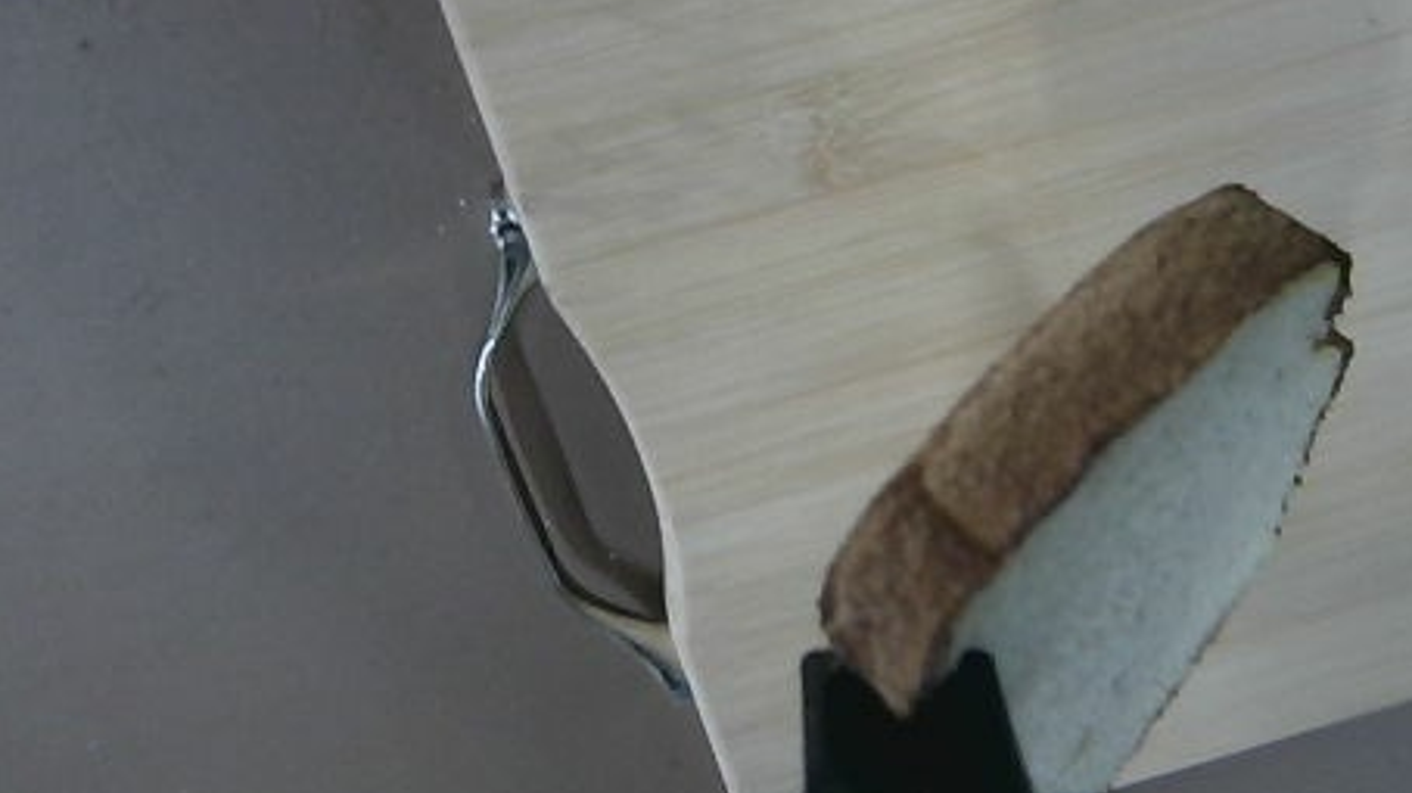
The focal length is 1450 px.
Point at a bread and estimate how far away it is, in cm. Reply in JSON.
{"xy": [1083, 520], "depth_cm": 15.4}
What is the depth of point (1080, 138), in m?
0.227
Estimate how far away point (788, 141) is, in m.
0.218
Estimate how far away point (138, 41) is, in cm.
20.9
